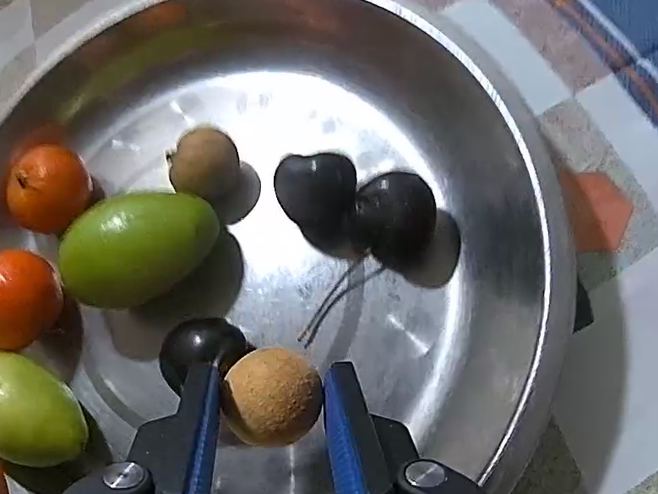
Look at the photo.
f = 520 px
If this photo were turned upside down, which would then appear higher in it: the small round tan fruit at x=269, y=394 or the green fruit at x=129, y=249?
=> the small round tan fruit
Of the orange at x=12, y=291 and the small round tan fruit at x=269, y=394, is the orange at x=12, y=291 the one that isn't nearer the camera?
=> yes
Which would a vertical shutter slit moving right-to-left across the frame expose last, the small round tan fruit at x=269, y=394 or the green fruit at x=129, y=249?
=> the green fruit
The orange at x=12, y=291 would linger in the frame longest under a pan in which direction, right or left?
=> left
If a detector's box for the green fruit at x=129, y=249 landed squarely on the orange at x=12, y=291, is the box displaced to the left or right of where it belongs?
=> left
